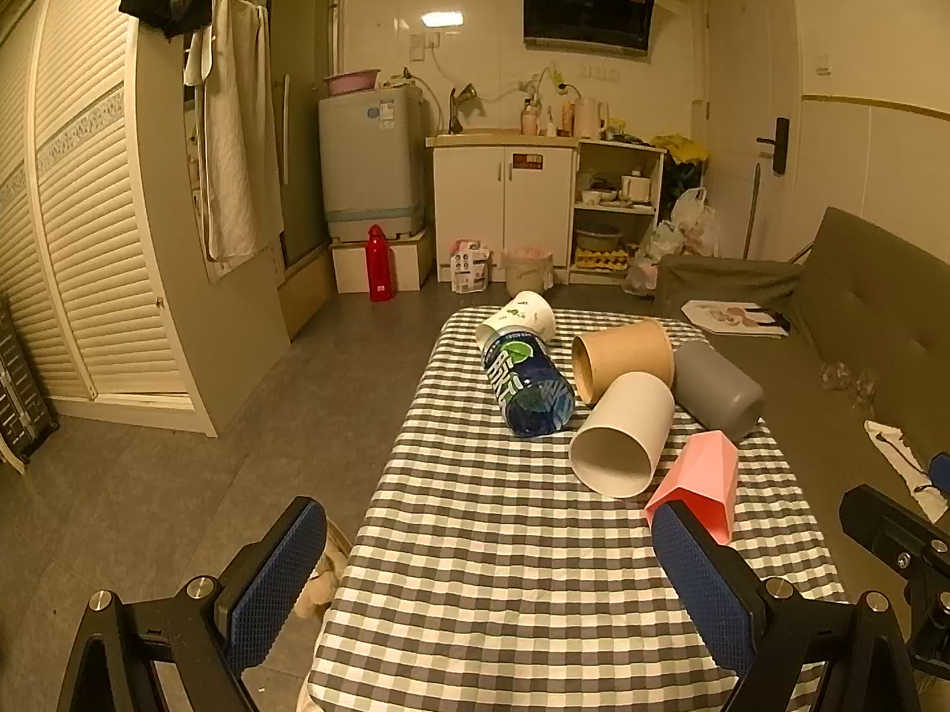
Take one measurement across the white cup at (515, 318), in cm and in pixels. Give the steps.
Physical size ≈ 8.7 cm
Opposite edges: (484, 322), (554, 315)
Apparent size = √((554 − 484)² + (322 − 315)²) = 70 px
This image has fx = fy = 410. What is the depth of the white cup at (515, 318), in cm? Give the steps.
Depth = focal length × physical size ÷ apparent size = 410 × 8.7 ÷ 70 = 51.0 cm
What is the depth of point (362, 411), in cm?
123.3
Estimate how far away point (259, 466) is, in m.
1.011
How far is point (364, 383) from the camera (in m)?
1.365
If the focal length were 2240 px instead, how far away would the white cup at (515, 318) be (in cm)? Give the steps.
Depth = focal length × physical size ÷ apparent size = 2240 × 8.7 ÷ 70 = 278.4 cm
